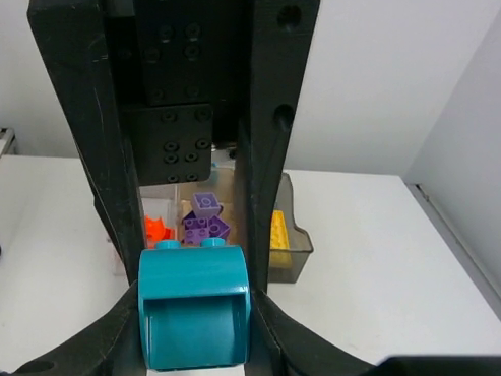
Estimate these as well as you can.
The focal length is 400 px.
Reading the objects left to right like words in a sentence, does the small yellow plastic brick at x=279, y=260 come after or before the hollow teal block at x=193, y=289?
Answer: After.
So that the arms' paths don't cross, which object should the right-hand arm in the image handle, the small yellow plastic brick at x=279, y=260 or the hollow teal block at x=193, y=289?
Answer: The small yellow plastic brick.
